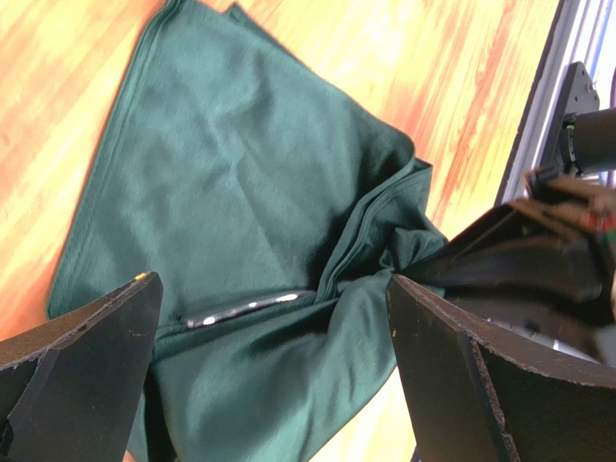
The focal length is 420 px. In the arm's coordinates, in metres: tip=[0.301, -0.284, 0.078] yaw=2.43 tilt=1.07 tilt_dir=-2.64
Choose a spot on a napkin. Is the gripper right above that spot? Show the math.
Napkin: at (245, 164)
Going straight down, the gripper lands at: (199, 282)
Error right in the image ≈ 0.025 m
Error up in the image ≈ 0.063 m
Image right, in the arm's axes = (cos(yaw), sin(yaw)) = (cos(2.43), sin(2.43)) = (-0.757, 0.653)
Image up, in the arm's axes = (-sin(yaw), cos(yaw)) = (-0.653, -0.757)
Move = error right * image right + error up * image up = 0.025 * (-0.757, 0.653) + 0.063 * (-0.653, -0.757) = (-0.060, -0.031) m
Goal = tip + move = (0.301, -0.284) + (-0.060, -0.031) = (0.241, -0.315) m
Length of the move = sqrt((-0.060)^2 + (-0.031)^2) = 0.068 m
Lined up (within 0.02 m)? 0.068 >= 0.02, so no
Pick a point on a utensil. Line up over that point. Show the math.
Utensil: at (245, 308)
Going straight down, the gripper lands at: (199, 282)
Error right in the image ≈ 0.027 m
Error up in the image ≈ -0.014 m
Image right, in the arm's axes = (cos(yaw), sin(yaw)) = (cos(2.43), sin(2.43)) = (-0.757, 0.653)
Image up, in the arm's axes = (-sin(yaw), cos(yaw)) = (-0.653, -0.757)
Move = error right * image right + error up * image up = 0.027 * (-0.757, 0.653) + (-0.014) * (-0.653, -0.757) = (-0.011, 0.028) m
Goal = tip + move = (0.301, -0.284) + (-0.011, 0.028) = (0.290, -0.256) m
Length of the move = sqrt((-0.011)^2 + 0.028^2) = 0.030 m
Already lined up (within 0.02 m)? 0.030 >= 0.02, so no
